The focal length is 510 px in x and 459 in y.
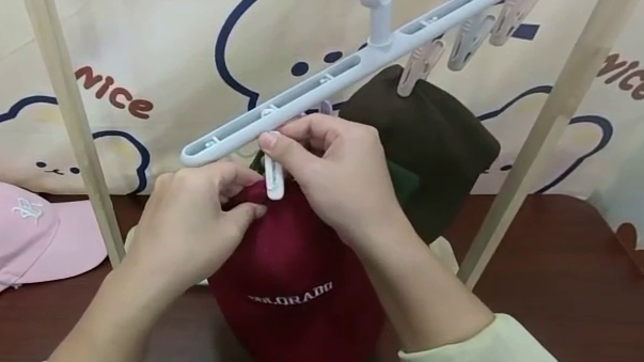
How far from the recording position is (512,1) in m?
0.514

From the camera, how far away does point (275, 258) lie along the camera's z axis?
413 mm

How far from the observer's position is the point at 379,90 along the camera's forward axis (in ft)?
1.694

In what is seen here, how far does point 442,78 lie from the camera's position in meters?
0.644

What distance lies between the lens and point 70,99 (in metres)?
0.414

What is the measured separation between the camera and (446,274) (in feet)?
1.160

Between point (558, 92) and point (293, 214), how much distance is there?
0.248 m

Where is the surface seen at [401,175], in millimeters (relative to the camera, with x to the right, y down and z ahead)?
(75, -6, 530)

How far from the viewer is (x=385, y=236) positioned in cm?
34.9

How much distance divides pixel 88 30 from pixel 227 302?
1.157 ft

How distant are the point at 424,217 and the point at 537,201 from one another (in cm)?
38.0

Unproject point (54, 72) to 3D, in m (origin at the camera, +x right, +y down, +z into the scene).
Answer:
(-0.216, -0.099, 0.386)

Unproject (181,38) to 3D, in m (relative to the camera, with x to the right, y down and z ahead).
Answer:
(-0.150, -0.170, 0.535)

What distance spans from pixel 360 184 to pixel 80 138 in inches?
10.46

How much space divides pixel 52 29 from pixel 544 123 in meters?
0.418

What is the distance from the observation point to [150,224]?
0.330 metres

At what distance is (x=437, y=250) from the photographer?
71.8 centimetres
